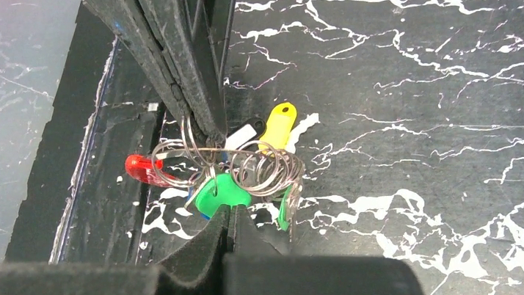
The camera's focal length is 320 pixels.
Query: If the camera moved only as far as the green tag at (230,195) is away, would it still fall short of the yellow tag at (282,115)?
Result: Yes
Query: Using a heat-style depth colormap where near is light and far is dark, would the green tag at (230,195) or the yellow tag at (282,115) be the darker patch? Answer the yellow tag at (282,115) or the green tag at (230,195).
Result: The yellow tag
